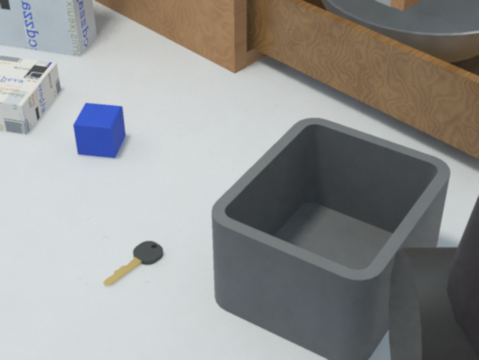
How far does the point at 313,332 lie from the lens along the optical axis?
1.667ft

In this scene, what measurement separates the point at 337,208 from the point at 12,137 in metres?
0.271

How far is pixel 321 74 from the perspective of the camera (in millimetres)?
723

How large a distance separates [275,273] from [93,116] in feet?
0.770

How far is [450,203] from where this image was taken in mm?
626

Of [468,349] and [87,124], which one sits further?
[87,124]

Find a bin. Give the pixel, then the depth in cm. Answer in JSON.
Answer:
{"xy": [332, 218], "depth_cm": 60.9}

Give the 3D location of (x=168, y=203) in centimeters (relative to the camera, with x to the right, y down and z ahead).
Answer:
(-5.2, 1.7, 62.8)

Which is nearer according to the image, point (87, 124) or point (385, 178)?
point (385, 178)

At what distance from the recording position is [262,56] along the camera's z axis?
0.785 metres

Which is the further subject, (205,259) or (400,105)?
(400,105)

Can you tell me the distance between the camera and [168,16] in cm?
79.9

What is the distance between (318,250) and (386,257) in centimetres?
10.9

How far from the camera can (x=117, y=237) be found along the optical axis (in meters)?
0.600

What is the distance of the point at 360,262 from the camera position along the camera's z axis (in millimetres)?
575

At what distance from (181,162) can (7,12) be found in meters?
0.247

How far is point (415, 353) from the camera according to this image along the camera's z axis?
35.2 centimetres

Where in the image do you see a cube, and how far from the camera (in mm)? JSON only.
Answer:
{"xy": [99, 130], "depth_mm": 654}

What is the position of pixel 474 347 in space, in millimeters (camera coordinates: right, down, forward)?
(93, 66, 339)
